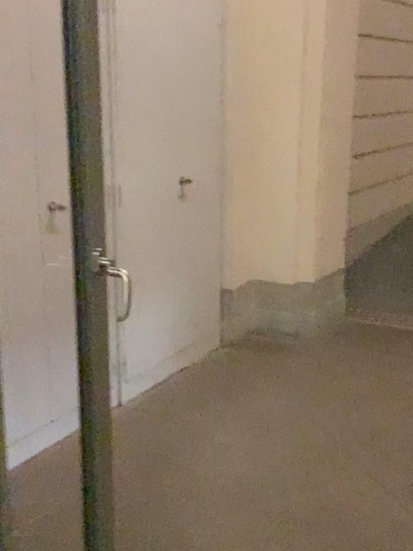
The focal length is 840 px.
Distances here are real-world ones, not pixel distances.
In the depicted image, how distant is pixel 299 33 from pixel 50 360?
3.08 meters

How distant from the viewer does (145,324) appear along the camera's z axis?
4.03 meters

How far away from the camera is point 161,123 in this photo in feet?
13.0

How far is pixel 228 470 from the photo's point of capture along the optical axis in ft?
10.7

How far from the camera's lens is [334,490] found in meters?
3.10

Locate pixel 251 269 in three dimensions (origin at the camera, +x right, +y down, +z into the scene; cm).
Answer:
(27, -3, 493)

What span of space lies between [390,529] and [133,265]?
168 centimetres

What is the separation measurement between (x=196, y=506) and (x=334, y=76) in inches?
105

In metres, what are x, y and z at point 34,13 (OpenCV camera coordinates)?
(-0.36, -0.56, 1.86)

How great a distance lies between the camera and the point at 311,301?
4918 millimetres

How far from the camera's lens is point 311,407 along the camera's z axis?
3.89m

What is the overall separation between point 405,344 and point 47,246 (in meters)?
3.26

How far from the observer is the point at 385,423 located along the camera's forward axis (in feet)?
12.2

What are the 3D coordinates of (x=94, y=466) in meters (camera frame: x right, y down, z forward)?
(-0.30, 0.51, 2.22)

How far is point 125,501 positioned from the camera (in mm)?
2999

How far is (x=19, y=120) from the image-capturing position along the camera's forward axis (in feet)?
6.01
